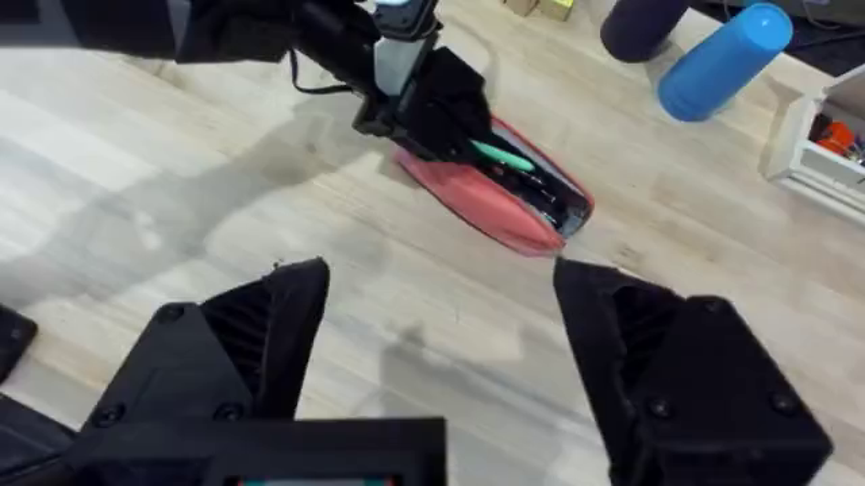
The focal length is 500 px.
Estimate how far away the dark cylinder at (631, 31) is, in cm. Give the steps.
True span ≈ 8.1 cm
Opposite edges: (602, 31), (671, 31)
Span in the image = 671 - 602 = 69 px
Depth = focal length · true span / span in the image = 500 · 8.1 / 69 = 58.7 cm
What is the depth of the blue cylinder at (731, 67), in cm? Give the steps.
True span ≈ 6.2 cm
Opposite edges: (706, 39), (745, 83)
Span in the image = √((745 - 706)² + (83 - 39)²) = 59 px
Depth = focal length · true span / span in the image = 500 · 6.2 / 59 = 52.5 cm
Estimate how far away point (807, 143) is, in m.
0.569
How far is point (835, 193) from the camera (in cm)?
58.6
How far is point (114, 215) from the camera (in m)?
0.534
